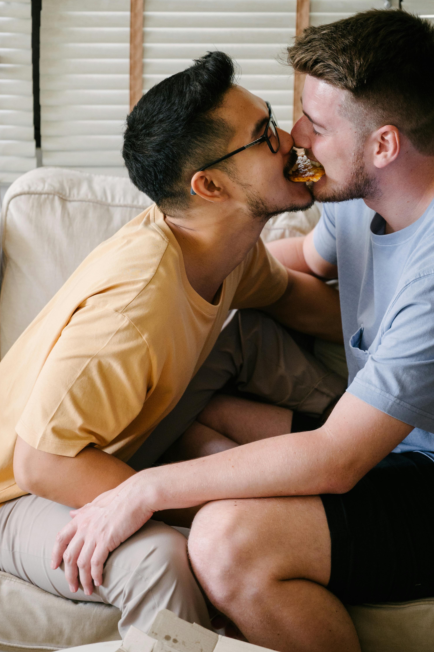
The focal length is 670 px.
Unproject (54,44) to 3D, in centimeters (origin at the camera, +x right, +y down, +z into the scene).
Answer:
(-73, -126, 297)

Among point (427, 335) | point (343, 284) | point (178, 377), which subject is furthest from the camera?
point (343, 284)

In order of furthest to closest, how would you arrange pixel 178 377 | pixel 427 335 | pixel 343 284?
pixel 343 284
pixel 178 377
pixel 427 335

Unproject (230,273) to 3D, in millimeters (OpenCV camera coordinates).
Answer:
(32, -121, 1556)

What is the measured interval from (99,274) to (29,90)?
6.58ft

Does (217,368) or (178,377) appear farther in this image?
(217,368)

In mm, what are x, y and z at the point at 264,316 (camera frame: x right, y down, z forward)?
(130, -27, 1830)

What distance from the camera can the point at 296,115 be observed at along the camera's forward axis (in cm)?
312

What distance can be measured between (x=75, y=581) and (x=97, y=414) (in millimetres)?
305

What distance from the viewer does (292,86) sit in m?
3.10

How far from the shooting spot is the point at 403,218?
1412 mm

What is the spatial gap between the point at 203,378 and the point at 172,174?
541 millimetres

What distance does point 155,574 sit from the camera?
45.9 inches

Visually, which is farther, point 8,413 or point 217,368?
point 217,368

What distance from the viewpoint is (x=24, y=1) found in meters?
2.90

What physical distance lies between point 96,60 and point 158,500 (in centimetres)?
239

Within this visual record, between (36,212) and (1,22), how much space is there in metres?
1.53

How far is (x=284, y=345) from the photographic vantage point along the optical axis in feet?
5.91

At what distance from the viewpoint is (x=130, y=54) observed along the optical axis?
3.01 meters

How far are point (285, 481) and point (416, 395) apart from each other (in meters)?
0.27

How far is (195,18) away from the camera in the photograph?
300 centimetres

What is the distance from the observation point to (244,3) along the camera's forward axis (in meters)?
3.00

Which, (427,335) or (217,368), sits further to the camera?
(217,368)
